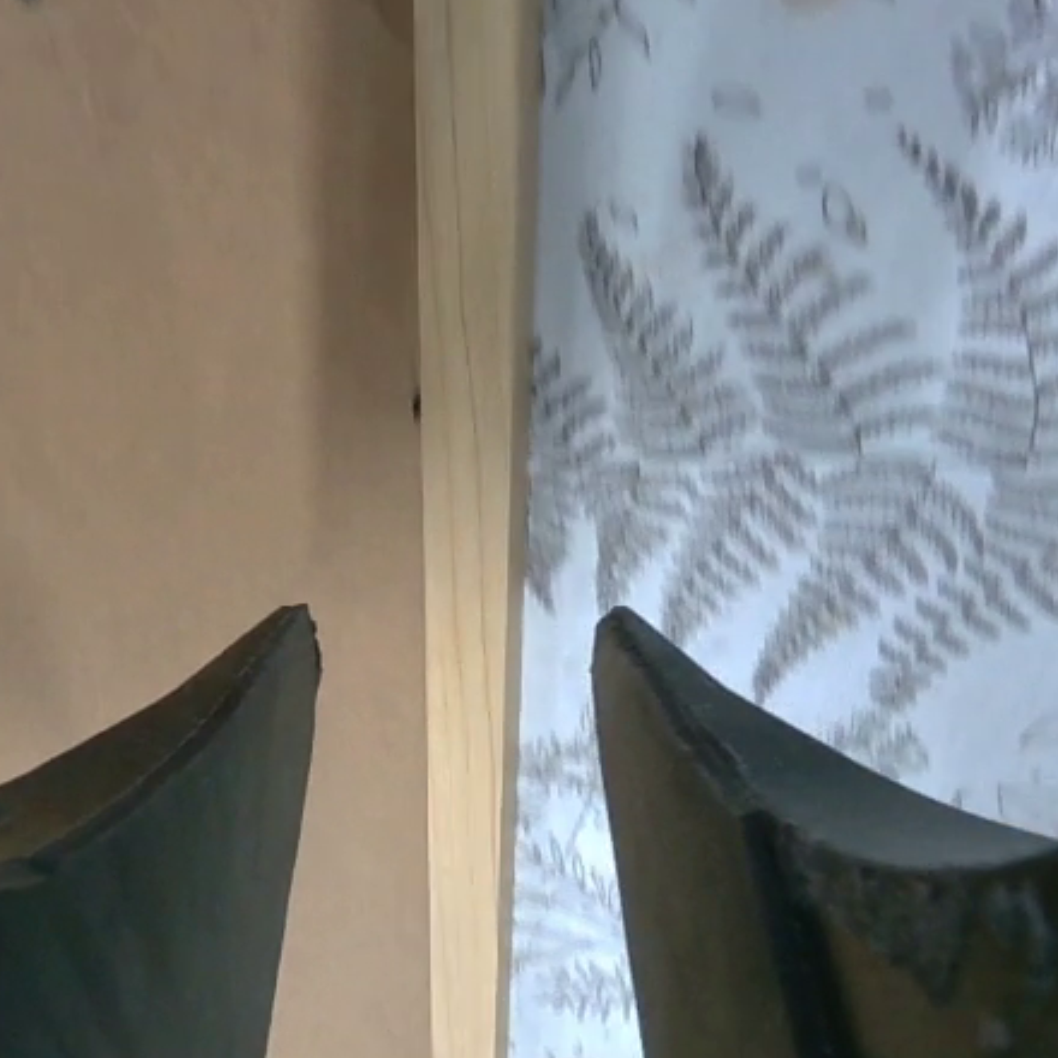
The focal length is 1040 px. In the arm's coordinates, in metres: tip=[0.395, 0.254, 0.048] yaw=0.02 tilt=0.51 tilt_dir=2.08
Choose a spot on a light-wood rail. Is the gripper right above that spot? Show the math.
Light-wood rail: at (467, 275)
Spot straight below the gripper: (500, 535)
Error right in the picture ≈ -0.006 m
Error up in the picture ≈ 0.044 m
Picture right, in the arm's axes = (cos(yaw), sin(yaw)) = (cos(0.02), sin(0.02)) = (1.000, 0.020)
Picture up, in the arm's axes = (-sin(yaw), cos(yaw)) = (-0.020, 1.000)
Move = error right * picture right + error up * picture up = -0.006 * (1.000, 0.020) + 0.044 * (-0.020, 1.000) = (-0.007, 0.044) m
Goal = tip + move = (0.395, 0.254) + (-0.007, 0.044) = (0.388, 0.298) m
Distance to move = sqrt((-0.007)^2 + 0.044^2) = 0.045 m
Lined up (within 0.02 m)? 0.045 >= 0.02, so no
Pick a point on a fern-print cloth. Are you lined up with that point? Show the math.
Fern-print cloth: at (994, 395)
Spot straight below the gripper: (500, 535)
Error right in the picture ≈ 0.075 m
Error up in the picture ≈ 0.027 m
Picture right, in the arm's axes = (cos(yaw), sin(yaw)) = (cos(0.02), sin(0.02)) = (1.000, 0.020)
Picture up, in the arm's axes = (-sin(yaw), cos(yaw)) = (-0.020, 1.000)
Move = error right * picture right + error up * picture up = 0.075 * (1.000, 0.020) + 0.027 * (-0.020, 1.000) = (0.074, 0.029) m
Goal = tip + move = (0.395, 0.254) + (0.074, 0.029) = (0.469, 0.283) m
Distance to move = sqrt(0.074^2 + 0.029^2) = 0.079 m
Lined up (within 0.02 m)? 0.079 >= 0.02, so no
